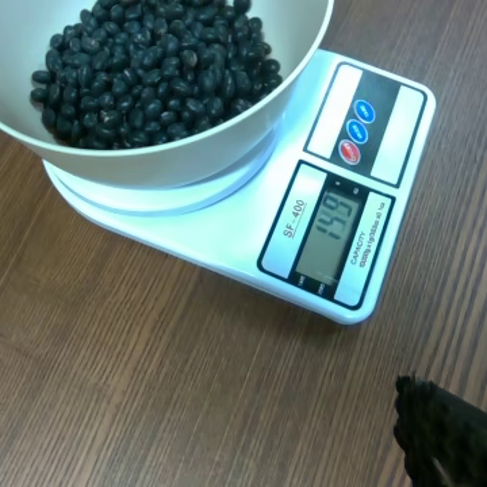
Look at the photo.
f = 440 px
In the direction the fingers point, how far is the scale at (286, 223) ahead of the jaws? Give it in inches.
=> Around 5.6 in forward.
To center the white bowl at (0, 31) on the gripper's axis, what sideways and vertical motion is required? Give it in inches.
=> It's 3.9 in left and 2.8 in up in the gripper's frame.
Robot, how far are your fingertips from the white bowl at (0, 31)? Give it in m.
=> Around 0.209 m to the white bowl at (0, 31).
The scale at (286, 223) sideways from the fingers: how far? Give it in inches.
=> Best guess: 1.8 in right.
